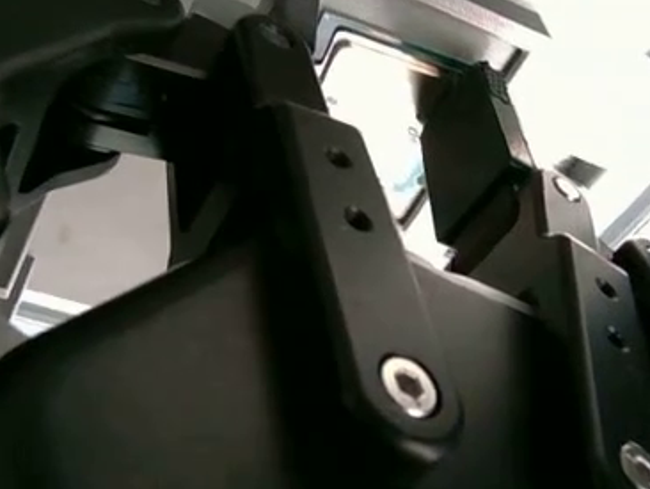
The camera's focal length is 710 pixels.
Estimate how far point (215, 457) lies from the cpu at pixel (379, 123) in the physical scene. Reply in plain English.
The cpu at pixel (379, 123) and point (215, 457) sit about 0.107 metres from each other.
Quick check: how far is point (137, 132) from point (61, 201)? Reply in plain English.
The distance separating point (137, 132) and point (61, 201) is roughly 0.086 metres.
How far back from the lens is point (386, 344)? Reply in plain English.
The range from the camera to point (386, 344) is 0.073 metres.
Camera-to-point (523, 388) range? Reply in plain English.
From the viewpoint of this photo, point (523, 388) is 0.089 metres away.
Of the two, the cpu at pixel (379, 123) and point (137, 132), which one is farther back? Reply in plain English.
Of the cpu at pixel (379, 123) and point (137, 132), the one with the larger depth is the cpu at pixel (379, 123).
